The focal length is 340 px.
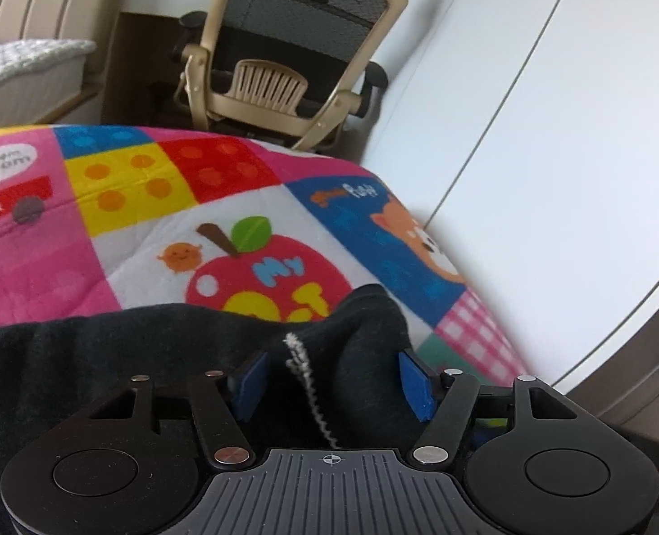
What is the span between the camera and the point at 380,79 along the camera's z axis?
836 mm

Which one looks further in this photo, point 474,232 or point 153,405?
point 474,232

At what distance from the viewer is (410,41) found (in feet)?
2.46

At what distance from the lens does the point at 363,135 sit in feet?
3.04

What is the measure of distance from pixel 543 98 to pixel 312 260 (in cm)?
40.5

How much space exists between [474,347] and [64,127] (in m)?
0.44

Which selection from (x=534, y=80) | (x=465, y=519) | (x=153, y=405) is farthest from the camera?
(x=534, y=80)

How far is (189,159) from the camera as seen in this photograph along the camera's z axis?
27.9 cm

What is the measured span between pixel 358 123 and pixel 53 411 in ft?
3.39

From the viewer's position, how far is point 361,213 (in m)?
0.34

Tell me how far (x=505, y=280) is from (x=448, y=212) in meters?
0.18

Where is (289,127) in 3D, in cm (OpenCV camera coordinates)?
(-10.0, -35.4, 80.5)

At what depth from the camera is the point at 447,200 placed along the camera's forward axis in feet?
1.81

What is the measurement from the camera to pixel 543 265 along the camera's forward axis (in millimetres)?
357

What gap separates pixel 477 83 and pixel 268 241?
50.0cm

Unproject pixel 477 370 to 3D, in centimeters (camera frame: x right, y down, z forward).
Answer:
(11.8, 8.2, 24.4)

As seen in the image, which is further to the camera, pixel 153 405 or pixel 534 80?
pixel 534 80

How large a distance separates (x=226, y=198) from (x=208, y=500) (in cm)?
25.4

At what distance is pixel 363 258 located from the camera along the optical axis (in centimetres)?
29.6

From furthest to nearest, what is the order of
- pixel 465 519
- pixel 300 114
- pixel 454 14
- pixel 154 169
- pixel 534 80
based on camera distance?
pixel 300 114 > pixel 454 14 > pixel 534 80 > pixel 154 169 > pixel 465 519

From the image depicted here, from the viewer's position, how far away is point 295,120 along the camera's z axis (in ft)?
2.62

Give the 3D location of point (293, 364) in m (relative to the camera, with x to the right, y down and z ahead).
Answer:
(-0.015, 0.041, 0.141)
